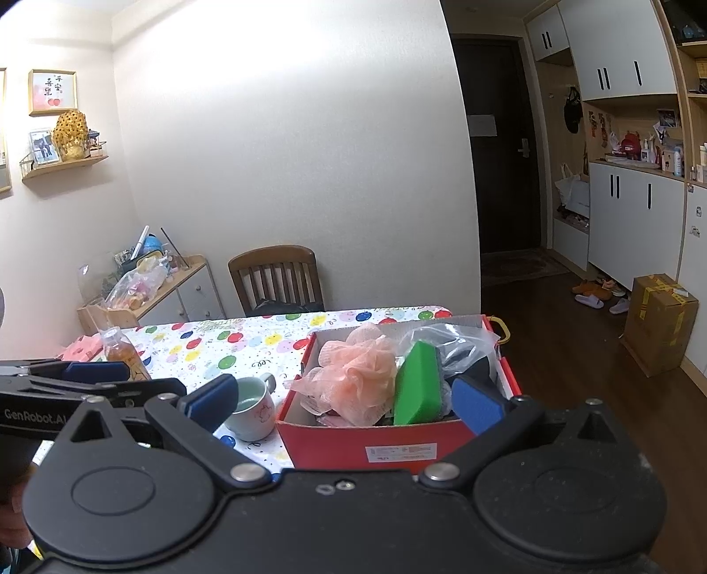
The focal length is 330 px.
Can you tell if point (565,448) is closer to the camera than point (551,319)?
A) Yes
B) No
A
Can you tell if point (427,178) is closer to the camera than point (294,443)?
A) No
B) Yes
A
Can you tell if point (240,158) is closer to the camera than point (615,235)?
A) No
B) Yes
B
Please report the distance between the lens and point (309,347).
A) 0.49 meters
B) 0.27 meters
A
